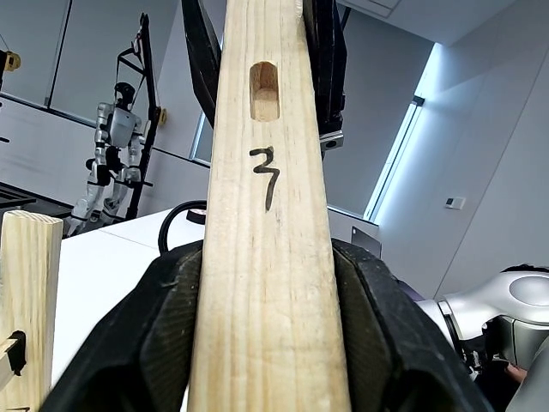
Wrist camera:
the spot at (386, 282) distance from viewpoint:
6.8 centimetres.
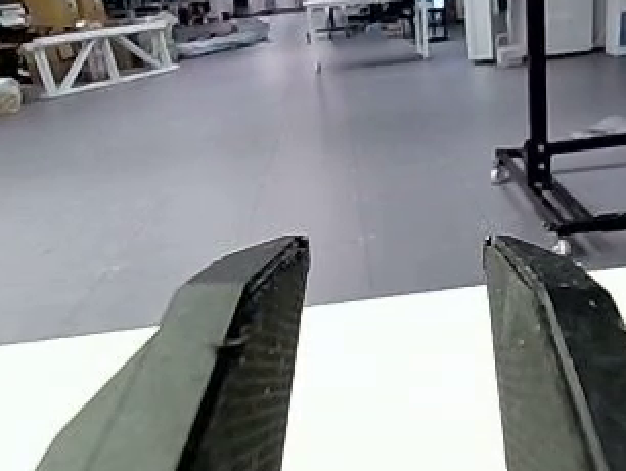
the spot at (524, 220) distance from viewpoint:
215.0 centimetres.
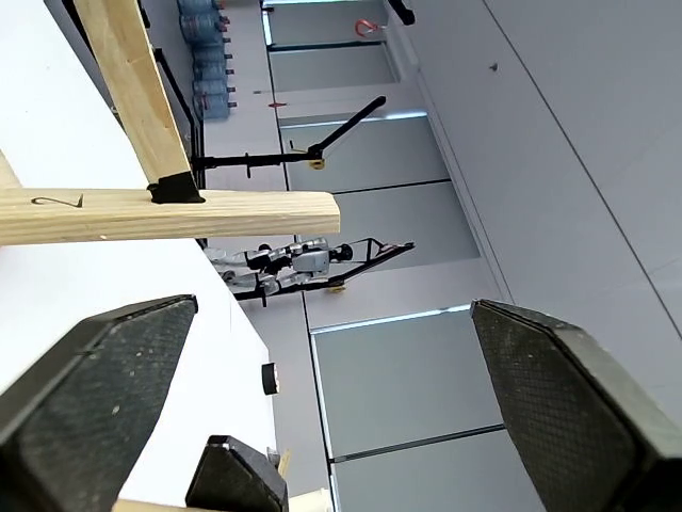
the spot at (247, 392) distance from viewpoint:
82.2 centimetres.
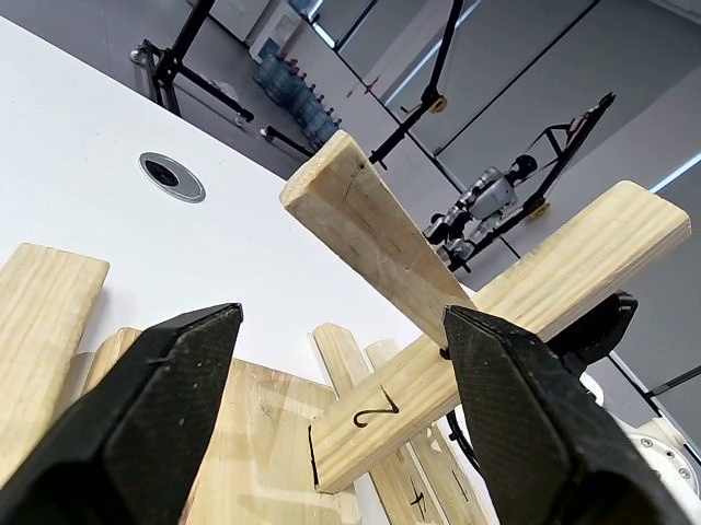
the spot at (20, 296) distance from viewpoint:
13.4 centimetres.
